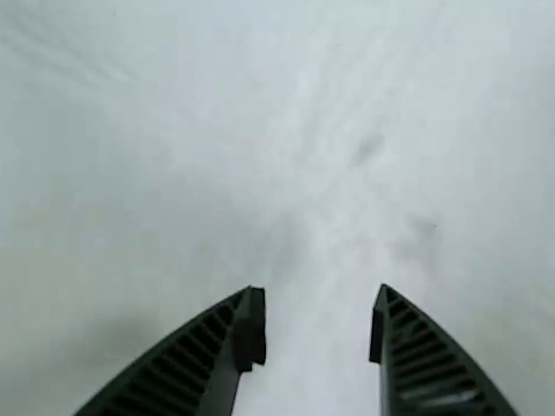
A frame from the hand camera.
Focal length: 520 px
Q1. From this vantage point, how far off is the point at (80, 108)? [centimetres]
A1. 16.8

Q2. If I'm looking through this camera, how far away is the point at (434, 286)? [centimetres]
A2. 15.9

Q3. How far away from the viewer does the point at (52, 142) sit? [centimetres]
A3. 16.5

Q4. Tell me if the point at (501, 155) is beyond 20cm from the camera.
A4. nope

